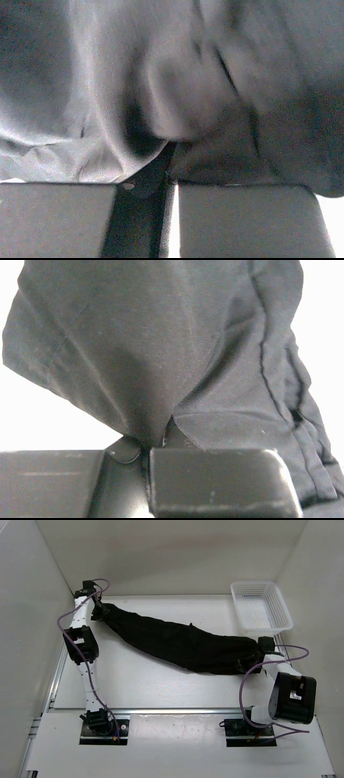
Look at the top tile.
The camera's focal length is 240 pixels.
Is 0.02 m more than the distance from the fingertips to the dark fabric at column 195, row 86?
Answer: no
